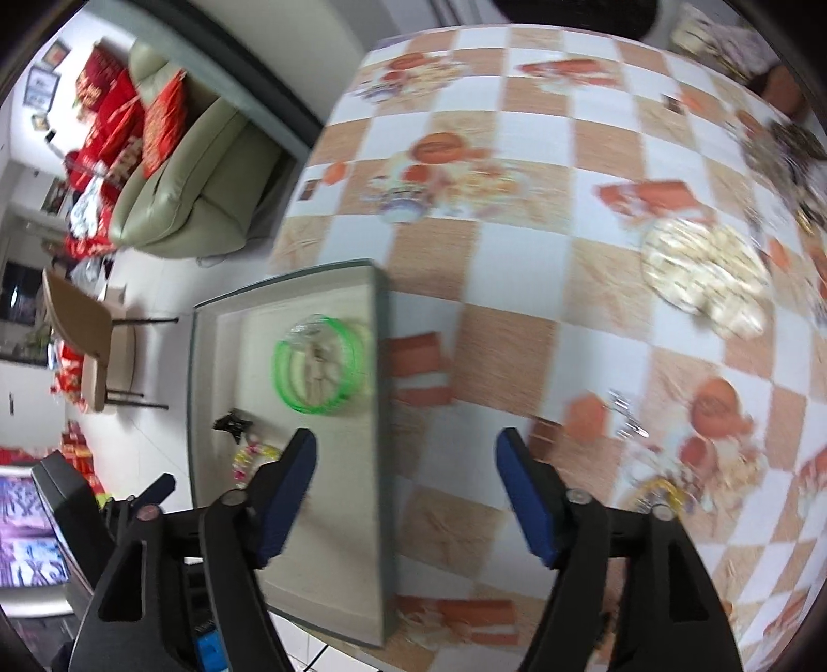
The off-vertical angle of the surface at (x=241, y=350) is 89°.
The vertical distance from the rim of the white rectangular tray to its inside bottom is 0.030 m.
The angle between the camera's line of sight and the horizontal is 68°.
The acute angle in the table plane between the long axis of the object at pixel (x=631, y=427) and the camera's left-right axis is 55°.
